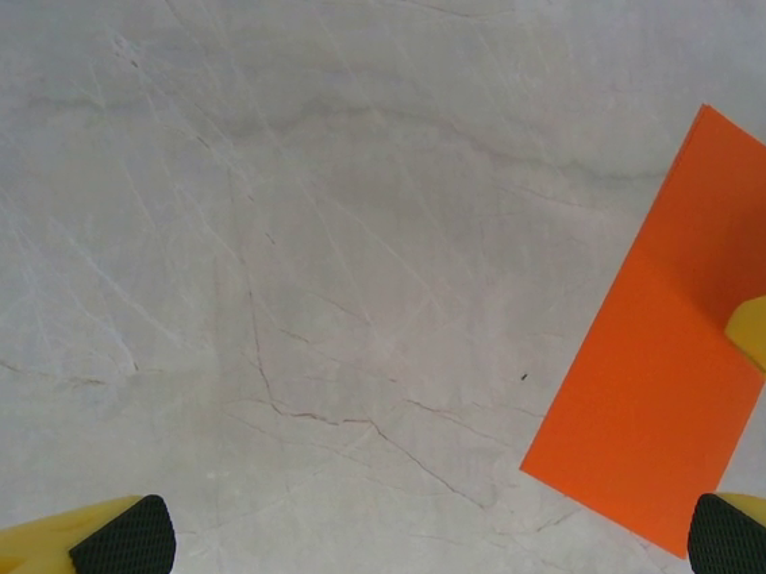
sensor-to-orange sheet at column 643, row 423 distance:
0.236 meters
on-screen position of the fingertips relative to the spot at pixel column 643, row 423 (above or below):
below
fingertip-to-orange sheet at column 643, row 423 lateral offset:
0.097 meters to the right
